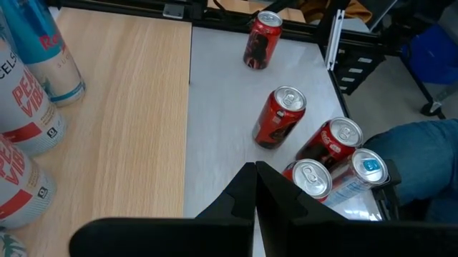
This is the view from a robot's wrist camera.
the canned beverage at (283,110) aperture needed ... 5.9 centimeters.
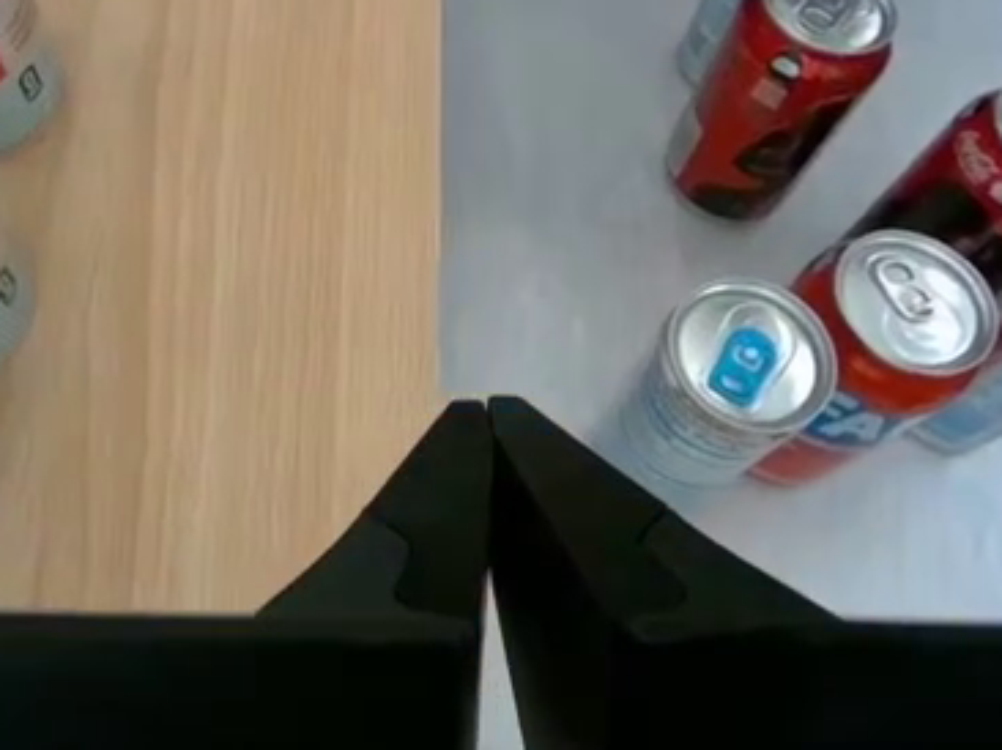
the silver lid at (913,294) aperture needed ... 5.4 centimeters.
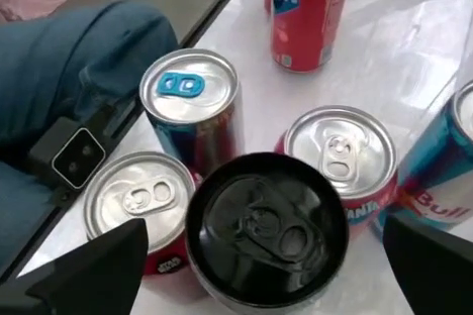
the black can at (267,227) aperture needed ... 5.6 centimeters.
